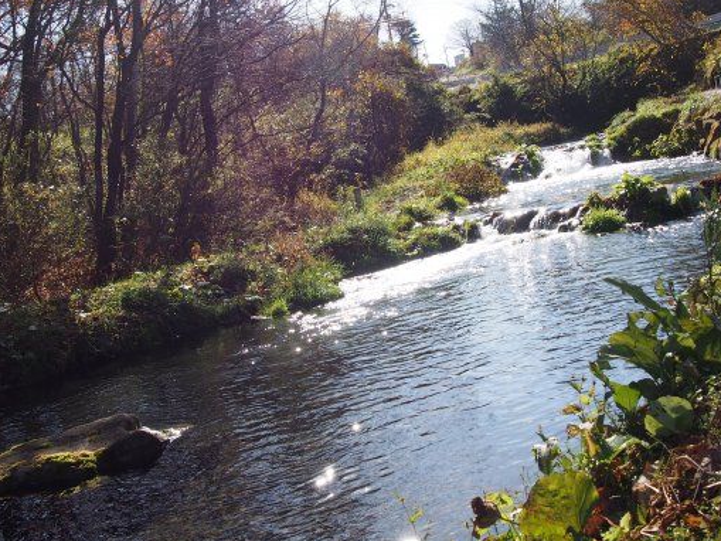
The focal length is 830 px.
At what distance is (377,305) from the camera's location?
11.7 meters

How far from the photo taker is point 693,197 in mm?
13469

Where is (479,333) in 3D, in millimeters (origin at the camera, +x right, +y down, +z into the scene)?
(1224, 646, 8534)

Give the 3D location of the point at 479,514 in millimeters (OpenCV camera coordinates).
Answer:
(405, 830, 2839)

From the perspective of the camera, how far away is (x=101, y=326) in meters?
11.3

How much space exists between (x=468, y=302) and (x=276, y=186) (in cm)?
986

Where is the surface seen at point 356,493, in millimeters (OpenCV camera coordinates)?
(-24, 1342, 5045)

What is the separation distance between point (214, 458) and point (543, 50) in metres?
29.3

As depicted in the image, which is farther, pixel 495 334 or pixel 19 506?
pixel 495 334

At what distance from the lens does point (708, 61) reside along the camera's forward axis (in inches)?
1008

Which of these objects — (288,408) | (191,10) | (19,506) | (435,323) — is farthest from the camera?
(191,10)

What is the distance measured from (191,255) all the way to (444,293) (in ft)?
18.0

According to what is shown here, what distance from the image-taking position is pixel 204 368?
974 cm

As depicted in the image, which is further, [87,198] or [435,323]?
[87,198]

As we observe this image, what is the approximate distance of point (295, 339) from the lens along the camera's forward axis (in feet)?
34.7

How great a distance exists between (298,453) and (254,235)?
33.8 ft

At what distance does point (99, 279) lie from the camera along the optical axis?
45.0ft

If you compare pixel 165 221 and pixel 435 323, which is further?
pixel 165 221

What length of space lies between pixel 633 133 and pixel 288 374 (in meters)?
16.5

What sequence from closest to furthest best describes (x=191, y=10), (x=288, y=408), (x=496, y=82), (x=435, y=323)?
(x=288, y=408), (x=435, y=323), (x=191, y=10), (x=496, y=82)

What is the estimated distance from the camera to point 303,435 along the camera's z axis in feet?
21.2

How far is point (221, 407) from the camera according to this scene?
7.86 metres

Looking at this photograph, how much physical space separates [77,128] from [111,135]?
5035 mm
